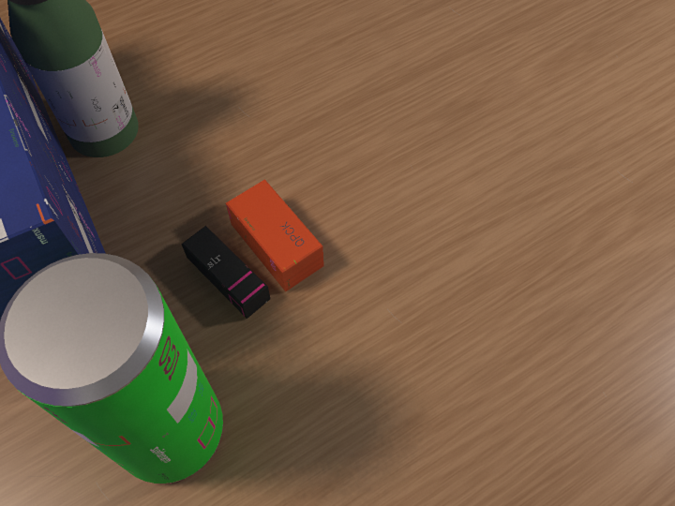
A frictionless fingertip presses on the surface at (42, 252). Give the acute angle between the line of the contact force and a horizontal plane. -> 0 deg
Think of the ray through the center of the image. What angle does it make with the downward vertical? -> 29 deg
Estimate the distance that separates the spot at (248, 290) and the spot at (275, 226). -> 0.04 meters
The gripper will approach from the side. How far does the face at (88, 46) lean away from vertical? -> 0 deg
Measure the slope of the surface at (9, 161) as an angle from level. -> 0 deg
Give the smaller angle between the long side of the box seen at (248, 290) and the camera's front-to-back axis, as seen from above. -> 43 deg
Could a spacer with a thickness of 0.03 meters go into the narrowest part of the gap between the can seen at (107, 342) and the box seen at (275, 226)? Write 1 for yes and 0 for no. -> 1
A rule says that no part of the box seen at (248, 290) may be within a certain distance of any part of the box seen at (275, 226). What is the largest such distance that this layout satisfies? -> 0.01 meters
